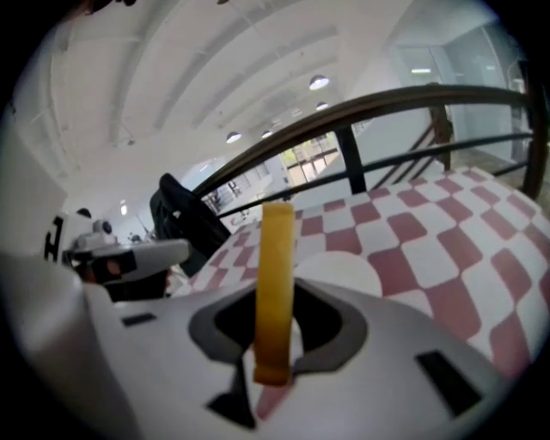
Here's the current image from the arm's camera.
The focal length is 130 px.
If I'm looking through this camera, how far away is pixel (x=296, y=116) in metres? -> 5.01 metres
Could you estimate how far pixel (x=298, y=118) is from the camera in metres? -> 5.07 metres
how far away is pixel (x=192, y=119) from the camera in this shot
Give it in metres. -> 3.20 metres
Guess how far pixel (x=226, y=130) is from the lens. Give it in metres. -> 4.61 metres
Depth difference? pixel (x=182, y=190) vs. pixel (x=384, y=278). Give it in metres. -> 0.34 metres
